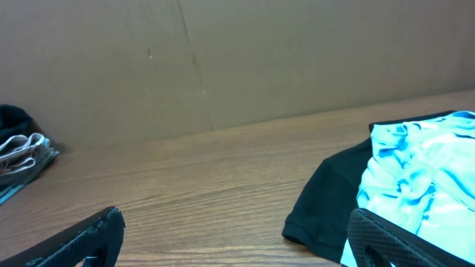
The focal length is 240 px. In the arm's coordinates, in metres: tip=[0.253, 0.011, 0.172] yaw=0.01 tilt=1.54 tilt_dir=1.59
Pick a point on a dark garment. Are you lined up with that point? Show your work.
Dark garment: at (317, 219)
Spot straight below the gripper: below the image
Offset right in the image ≈ 0.069 m
Offset up in the image ≈ 0.152 m
Image right, in the arm's axes = (cos(yaw), sin(yaw)) = (cos(0.01), sin(0.01)) = (1.000, 0.010)
Image up, in the arm's axes = (-sin(yaw), cos(yaw)) = (-0.010, 1.000)
Move = offset right × image right + offset up × image up = 0.069 × (1.000, 0.010) + 0.152 × (-0.010, 1.000) = (0.067, 0.153) m
New position = tip + move = (0.253, 0.011) + (0.067, 0.153) = (0.320, 0.164) m
Length of the move = √(0.067² + 0.153²) = 0.167 m
Lined up (within 0.02 m)? 0.167 ≥ 0.02, so no
